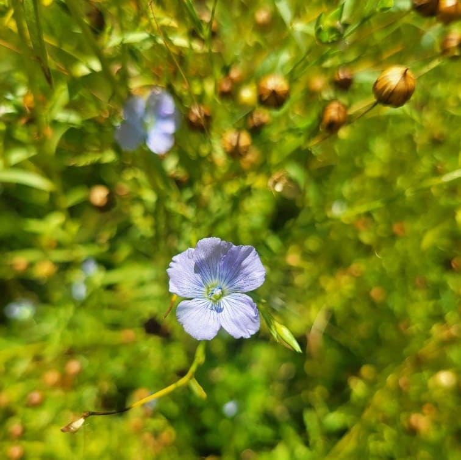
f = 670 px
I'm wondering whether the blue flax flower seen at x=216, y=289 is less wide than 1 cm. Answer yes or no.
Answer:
No
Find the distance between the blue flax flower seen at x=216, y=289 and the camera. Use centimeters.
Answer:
Somewhere near 15.1 cm.
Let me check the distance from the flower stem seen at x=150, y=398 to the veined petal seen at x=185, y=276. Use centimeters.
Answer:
They're about 2.6 cm apart.
